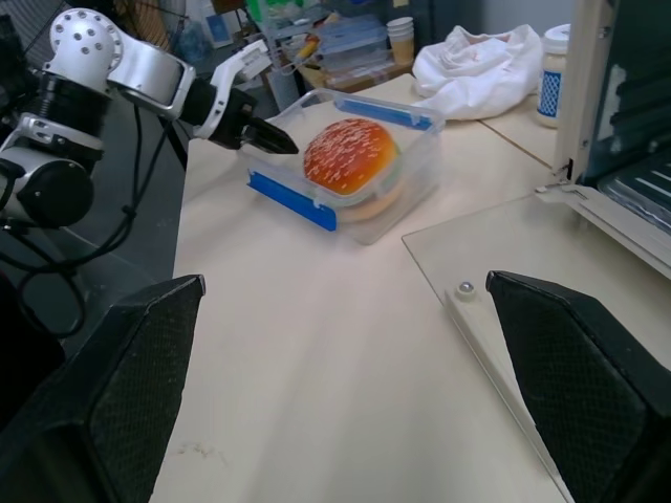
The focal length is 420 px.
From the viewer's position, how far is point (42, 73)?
1.161 ft

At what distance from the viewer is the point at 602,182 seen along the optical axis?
0.327 meters

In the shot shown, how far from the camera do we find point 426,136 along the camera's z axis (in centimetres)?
39.1

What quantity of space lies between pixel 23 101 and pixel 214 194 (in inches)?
8.53

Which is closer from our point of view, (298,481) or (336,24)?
(298,481)

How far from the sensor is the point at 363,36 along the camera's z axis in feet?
3.630

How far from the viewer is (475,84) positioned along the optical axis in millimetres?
516

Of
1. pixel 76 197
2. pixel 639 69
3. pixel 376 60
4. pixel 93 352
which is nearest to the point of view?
pixel 93 352

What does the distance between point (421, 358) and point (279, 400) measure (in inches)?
3.92

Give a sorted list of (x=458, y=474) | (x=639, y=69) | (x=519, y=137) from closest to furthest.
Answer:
(x=458, y=474) → (x=639, y=69) → (x=519, y=137)

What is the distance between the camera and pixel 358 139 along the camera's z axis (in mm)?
401

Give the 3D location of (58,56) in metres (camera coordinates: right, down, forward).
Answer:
(-0.230, -0.164, 0.350)

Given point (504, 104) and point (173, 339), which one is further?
point (504, 104)

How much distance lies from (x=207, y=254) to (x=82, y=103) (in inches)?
6.88

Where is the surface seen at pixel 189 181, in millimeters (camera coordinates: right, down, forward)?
(-191, -91, 563)

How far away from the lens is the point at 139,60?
37.6cm

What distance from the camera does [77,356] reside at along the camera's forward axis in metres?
0.063

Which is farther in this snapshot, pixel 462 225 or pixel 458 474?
pixel 462 225

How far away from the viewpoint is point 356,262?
372mm

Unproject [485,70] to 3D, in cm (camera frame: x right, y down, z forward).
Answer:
(20.0, -22.9, 52.9)

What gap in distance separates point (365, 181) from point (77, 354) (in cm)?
32.4

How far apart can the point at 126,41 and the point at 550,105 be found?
0.441 metres

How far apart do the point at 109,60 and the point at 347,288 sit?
0.293 meters
